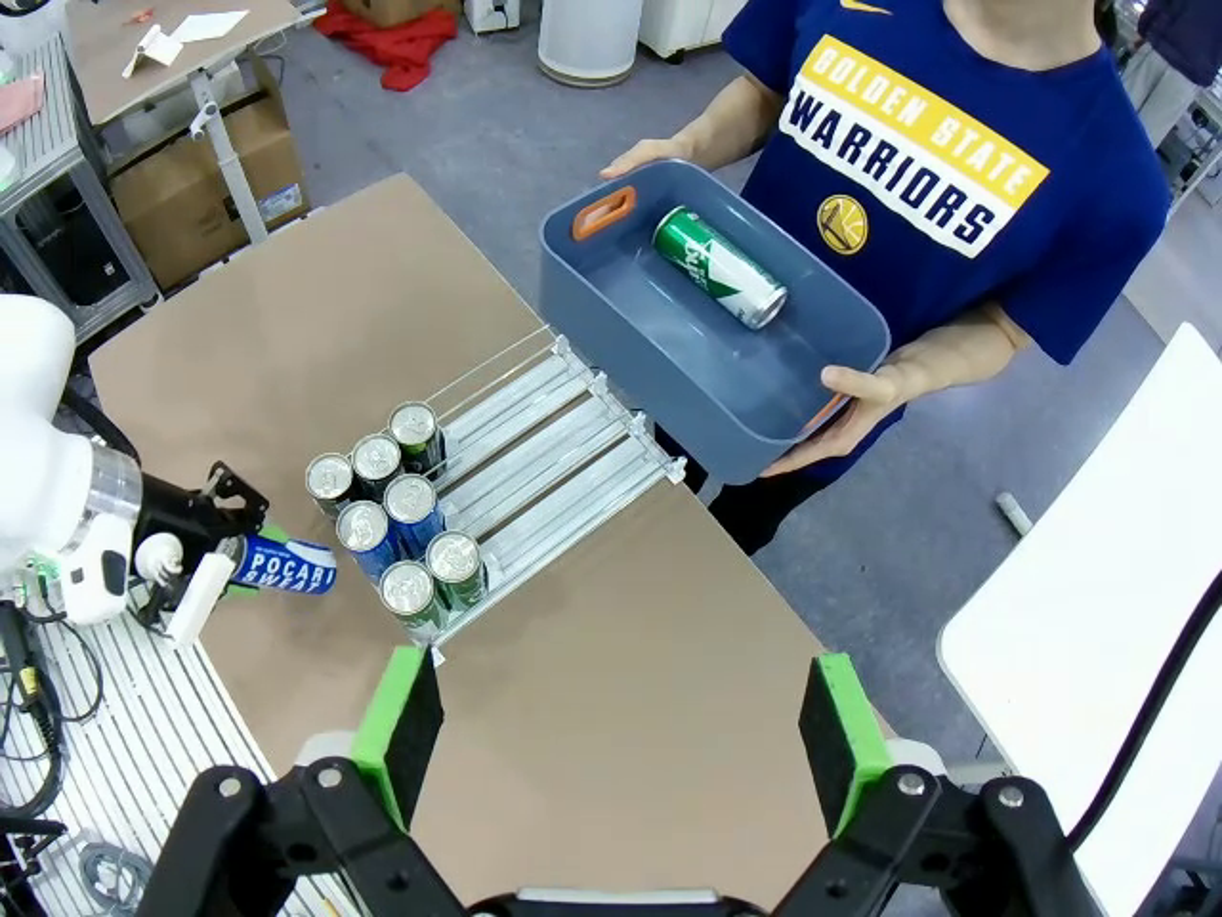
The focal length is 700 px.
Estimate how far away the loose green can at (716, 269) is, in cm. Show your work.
Physical size ≈ 5.2 cm
Edge pixels: (701, 289), (734, 249)
Apparent size = √((734 - 701)² + (289 - 249)²) = 52 px
Depth = focal length × physical size / apparent size = 700 × 5.2 / 52 = 70.0 cm
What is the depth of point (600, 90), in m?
2.51
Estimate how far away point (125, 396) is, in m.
0.90
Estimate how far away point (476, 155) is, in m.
2.36
